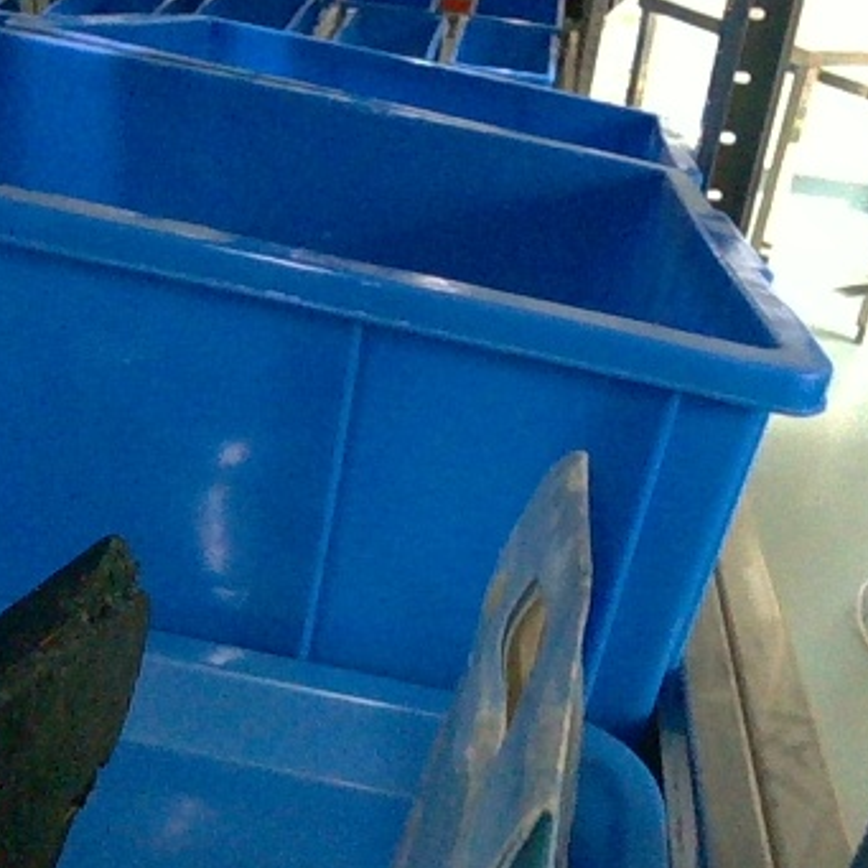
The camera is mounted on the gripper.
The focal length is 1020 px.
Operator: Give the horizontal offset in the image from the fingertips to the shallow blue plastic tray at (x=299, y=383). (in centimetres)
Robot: left: 6.8 centimetres
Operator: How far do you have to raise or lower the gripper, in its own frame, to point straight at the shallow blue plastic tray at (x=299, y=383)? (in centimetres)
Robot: down: 10.3 centimetres
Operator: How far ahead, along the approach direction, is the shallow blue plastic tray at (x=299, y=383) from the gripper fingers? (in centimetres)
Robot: about 19.6 centimetres
